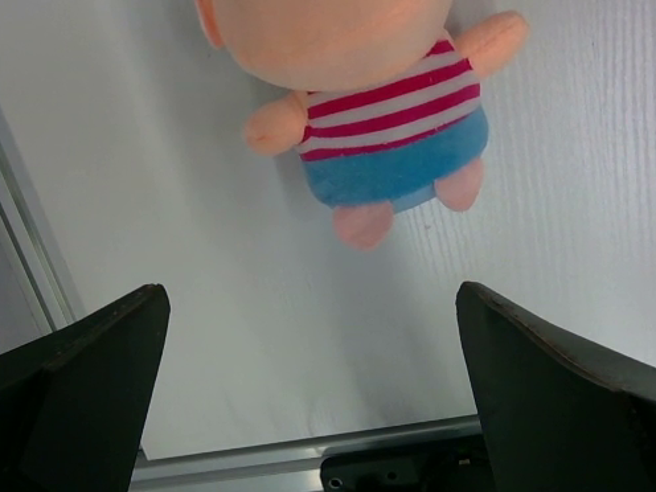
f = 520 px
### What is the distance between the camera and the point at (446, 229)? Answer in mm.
308mm

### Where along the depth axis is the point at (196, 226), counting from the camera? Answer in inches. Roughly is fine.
13in

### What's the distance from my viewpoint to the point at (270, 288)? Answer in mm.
329mm

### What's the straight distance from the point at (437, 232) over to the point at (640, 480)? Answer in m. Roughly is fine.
0.25m

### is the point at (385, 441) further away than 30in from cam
no

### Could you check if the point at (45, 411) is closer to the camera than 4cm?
no

